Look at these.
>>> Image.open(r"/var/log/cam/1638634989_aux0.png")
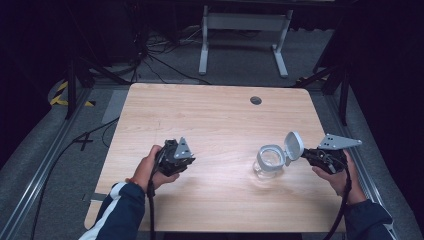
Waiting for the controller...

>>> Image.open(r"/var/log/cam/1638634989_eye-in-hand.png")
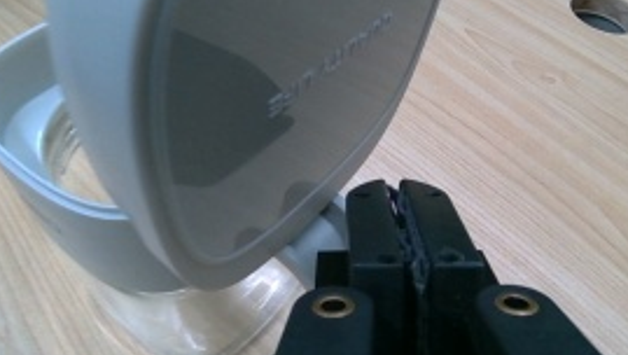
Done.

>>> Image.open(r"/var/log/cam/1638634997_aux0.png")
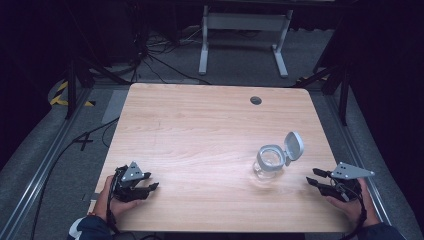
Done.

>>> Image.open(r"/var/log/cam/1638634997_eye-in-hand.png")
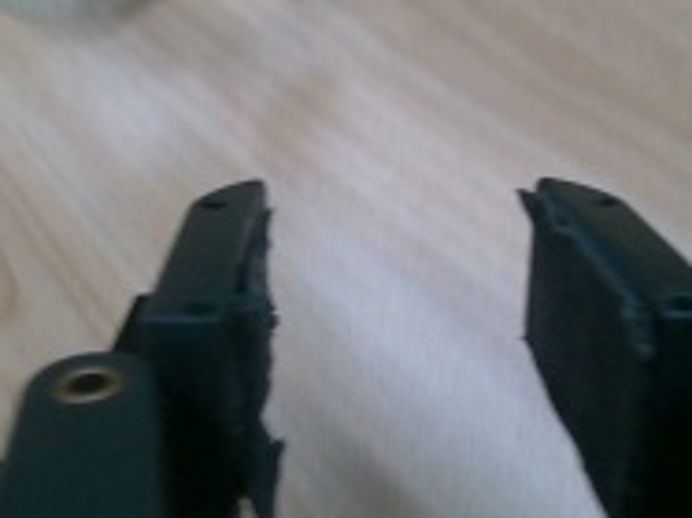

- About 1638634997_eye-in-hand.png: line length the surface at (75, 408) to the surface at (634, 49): 16.9 cm
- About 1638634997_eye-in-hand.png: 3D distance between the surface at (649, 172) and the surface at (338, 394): 8.6 cm
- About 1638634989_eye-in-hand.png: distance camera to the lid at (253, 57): 6.7 cm
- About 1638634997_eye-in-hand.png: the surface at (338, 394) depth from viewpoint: 14.4 cm
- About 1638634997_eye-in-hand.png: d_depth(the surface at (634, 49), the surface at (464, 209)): 2.8 cm
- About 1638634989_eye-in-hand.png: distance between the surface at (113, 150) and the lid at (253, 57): 2.1 cm
